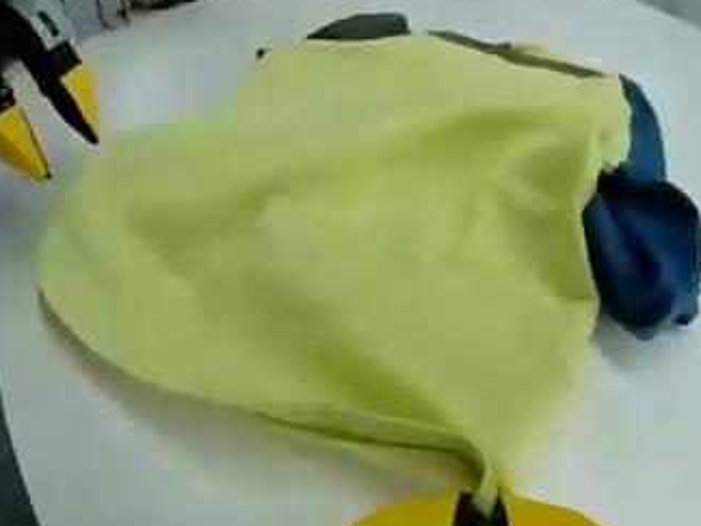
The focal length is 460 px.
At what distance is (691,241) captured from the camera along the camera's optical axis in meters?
0.16

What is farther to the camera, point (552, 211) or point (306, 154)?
point (306, 154)

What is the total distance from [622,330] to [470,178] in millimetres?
109

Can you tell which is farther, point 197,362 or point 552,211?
point 552,211

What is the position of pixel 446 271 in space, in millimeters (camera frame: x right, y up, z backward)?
(41, -4, -190)

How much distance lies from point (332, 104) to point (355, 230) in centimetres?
12.8

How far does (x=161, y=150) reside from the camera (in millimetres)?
261

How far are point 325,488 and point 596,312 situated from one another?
130 mm

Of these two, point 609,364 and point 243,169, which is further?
point 243,169

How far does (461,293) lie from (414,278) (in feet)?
0.07

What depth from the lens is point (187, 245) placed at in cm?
20.7

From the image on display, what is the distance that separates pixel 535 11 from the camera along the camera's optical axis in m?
0.55

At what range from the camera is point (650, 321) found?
0.503ft

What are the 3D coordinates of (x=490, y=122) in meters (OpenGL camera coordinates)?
(0.080, 0.085, -0.255)

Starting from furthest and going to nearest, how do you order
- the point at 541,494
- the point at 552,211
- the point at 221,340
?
the point at 552,211, the point at 221,340, the point at 541,494

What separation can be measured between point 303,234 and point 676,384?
0.17m

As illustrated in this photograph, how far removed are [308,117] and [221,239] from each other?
0.11 metres

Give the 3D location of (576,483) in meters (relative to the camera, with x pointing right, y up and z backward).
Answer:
(0.075, -0.078, -0.132)

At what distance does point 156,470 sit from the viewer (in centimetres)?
14.6

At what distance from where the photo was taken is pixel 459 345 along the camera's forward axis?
0.16 metres

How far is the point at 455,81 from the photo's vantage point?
30.6cm

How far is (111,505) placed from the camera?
136 mm

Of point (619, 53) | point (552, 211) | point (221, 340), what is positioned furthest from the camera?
point (619, 53)
